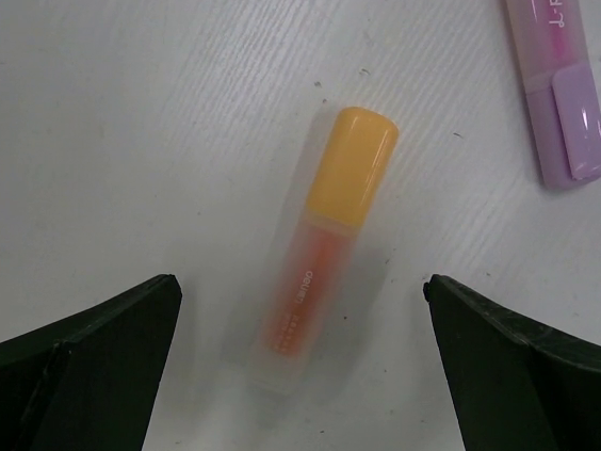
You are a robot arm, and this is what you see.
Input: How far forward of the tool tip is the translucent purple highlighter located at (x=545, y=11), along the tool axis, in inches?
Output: ~3 inches.
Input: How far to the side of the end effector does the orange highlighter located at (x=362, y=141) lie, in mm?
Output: 21 millimetres right.
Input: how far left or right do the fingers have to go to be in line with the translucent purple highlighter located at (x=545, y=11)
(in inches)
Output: 3 inches right.
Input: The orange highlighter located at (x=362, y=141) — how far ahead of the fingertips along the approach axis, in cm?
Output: ~3 centimetres.
